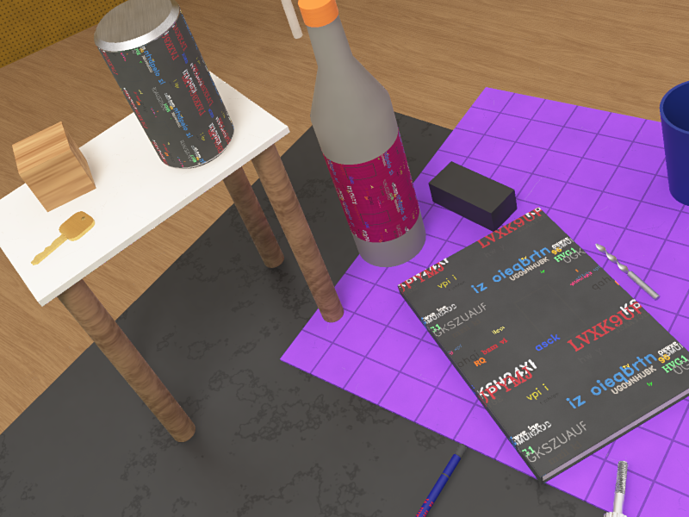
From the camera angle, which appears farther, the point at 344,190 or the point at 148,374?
the point at 344,190

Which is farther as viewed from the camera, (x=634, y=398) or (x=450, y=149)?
(x=450, y=149)

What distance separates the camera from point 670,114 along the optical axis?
795 millimetres

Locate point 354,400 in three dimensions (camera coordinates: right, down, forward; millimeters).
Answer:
(9, 133, 776)

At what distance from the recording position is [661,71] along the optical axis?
198.5 centimetres

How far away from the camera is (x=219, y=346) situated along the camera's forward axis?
2.822ft

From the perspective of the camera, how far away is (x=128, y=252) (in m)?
2.042

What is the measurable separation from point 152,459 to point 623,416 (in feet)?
1.420

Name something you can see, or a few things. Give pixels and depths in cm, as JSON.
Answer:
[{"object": "key", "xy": [69, 233], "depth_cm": 64.2}]

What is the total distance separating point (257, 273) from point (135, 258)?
118.2 cm

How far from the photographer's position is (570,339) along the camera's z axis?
0.740 m

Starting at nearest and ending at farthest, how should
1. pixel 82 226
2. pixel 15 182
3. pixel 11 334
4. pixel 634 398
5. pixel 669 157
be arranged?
1. pixel 82 226
2. pixel 634 398
3. pixel 669 157
4. pixel 11 334
5. pixel 15 182

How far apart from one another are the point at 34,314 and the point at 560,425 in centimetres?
158.9

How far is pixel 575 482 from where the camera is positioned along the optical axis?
67.0cm

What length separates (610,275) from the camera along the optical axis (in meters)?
0.792

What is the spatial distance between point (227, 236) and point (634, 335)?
1.538ft

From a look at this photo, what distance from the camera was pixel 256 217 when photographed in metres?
0.854

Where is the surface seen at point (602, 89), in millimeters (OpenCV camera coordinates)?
(625, -410, 1995)
